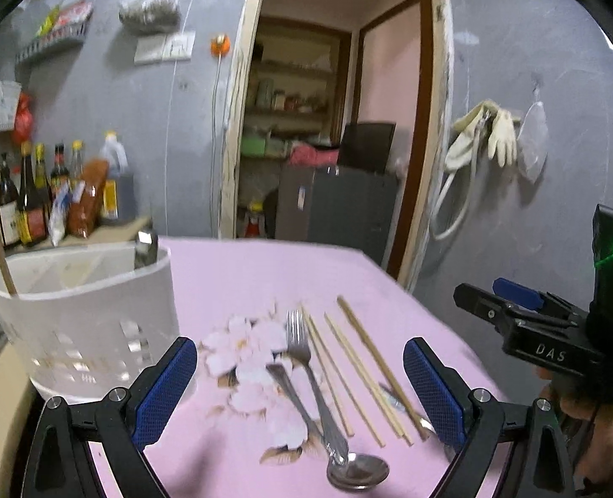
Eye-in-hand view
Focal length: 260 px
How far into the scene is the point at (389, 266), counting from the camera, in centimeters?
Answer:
110.8 cm
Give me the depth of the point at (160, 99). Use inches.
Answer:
20.9 in
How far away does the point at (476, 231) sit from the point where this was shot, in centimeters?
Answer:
78.9 cm
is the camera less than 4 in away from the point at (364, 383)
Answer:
no
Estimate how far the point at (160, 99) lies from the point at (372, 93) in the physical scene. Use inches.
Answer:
55.7 in
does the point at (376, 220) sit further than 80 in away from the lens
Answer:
no
